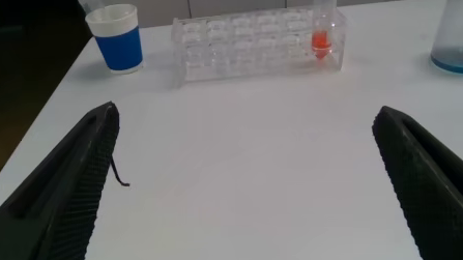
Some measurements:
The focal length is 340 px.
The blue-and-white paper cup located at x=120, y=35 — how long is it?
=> 10.9 cm
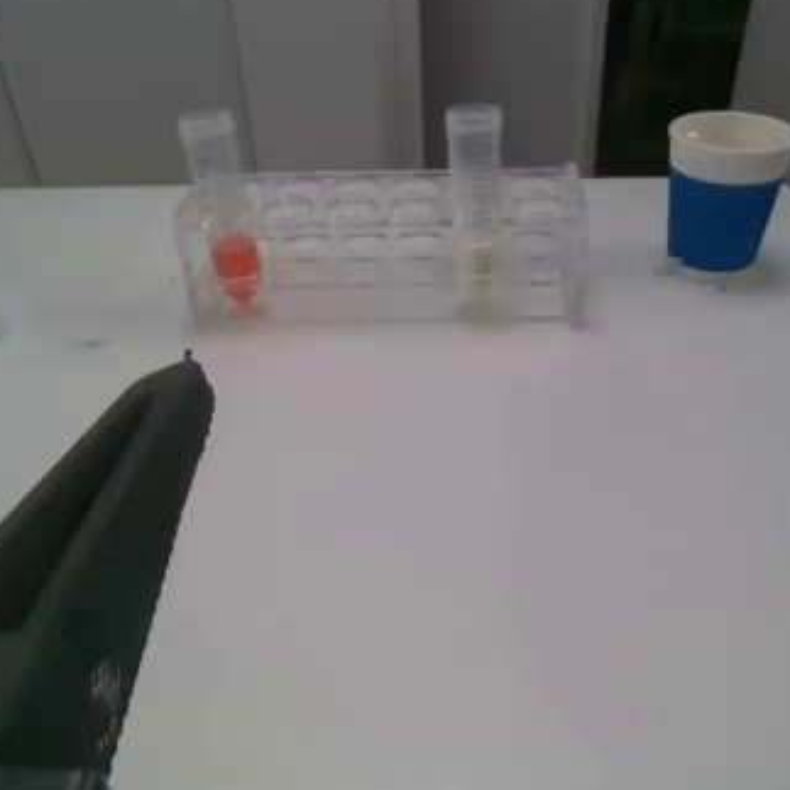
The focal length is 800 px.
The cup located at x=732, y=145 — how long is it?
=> 10.5 cm
